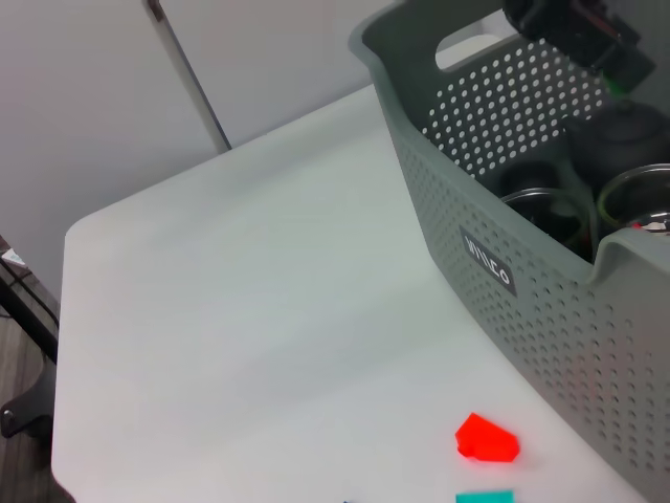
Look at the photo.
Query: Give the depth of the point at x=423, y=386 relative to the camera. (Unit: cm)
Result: Approximately 42.9 cm.
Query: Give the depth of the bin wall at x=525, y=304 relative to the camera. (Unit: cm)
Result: Approximately 33.5 cm.
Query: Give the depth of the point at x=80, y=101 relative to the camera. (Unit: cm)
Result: Approximately 74.3 cm.
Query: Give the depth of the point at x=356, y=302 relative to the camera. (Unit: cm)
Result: Approximately 51.3 cm.
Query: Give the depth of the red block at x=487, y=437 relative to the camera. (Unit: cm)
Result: Approximately 37.3 cm.
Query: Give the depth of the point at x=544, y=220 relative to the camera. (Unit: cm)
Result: Approximately 48.4 cm.
